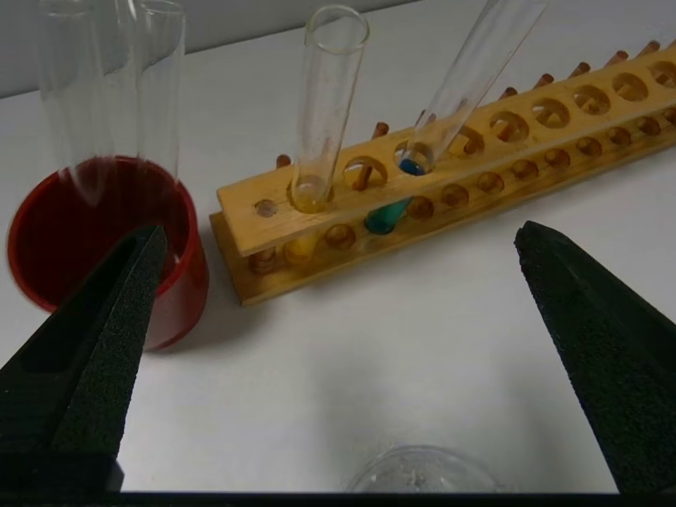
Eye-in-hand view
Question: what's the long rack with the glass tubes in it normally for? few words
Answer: holding test tubes upright

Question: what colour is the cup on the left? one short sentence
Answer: The cup on the left is red.

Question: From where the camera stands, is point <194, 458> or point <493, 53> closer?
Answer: Point <493, 53>.

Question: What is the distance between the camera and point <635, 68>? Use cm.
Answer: About 28.9 cm.

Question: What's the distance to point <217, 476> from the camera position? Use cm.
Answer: About 24.3 cm.

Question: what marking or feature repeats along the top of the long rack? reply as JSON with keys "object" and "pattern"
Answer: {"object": "rack", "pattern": "row of round holes"}

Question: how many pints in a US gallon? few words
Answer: 8 pints

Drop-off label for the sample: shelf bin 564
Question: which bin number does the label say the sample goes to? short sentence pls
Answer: The sample goes to bin 564.

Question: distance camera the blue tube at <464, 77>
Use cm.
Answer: About 18.1 cm.

